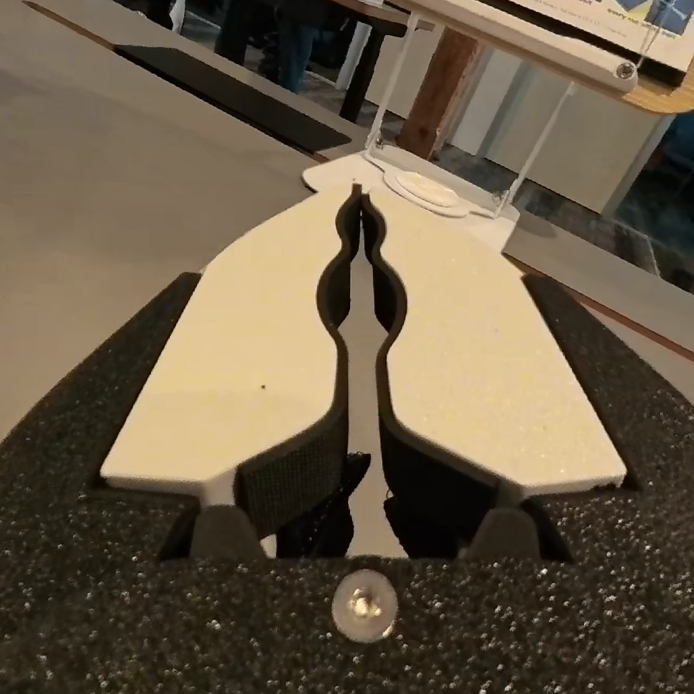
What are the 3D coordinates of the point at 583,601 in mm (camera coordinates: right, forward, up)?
(22, 54, -21)

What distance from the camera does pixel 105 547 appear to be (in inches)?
2.49

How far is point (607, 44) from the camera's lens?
36.3 centimetres

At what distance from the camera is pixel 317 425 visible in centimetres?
7.3

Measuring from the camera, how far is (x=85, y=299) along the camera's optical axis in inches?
9.27

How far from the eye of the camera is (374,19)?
164.0 cm

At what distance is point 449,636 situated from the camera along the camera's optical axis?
0.174ft

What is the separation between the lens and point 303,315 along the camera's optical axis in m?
0.087

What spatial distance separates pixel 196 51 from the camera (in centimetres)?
62.6

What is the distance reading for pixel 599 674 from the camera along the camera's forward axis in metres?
0.051
